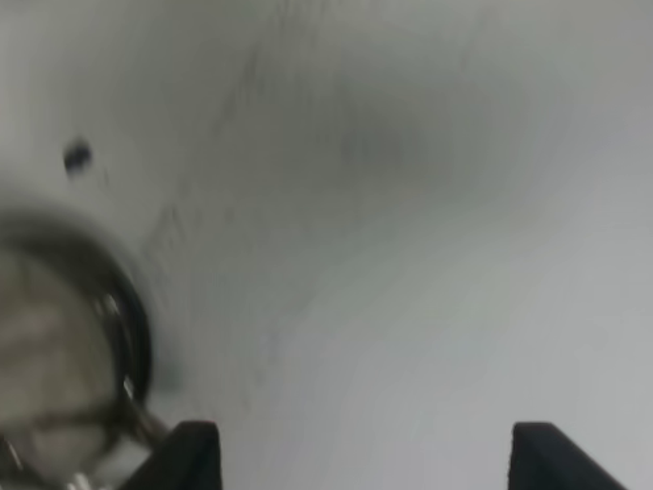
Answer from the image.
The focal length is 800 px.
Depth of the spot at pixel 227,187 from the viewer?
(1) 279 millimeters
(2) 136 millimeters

1

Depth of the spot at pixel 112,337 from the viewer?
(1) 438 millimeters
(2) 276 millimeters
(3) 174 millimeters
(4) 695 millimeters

2

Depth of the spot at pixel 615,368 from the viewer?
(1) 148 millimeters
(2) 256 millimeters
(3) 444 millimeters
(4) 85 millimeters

2

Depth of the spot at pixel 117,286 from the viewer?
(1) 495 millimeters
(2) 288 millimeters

2

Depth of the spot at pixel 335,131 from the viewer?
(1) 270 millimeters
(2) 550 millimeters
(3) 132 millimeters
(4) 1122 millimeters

1

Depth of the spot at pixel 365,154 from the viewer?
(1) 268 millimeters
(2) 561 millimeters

1

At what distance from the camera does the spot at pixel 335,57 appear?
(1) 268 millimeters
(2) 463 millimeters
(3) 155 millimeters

1

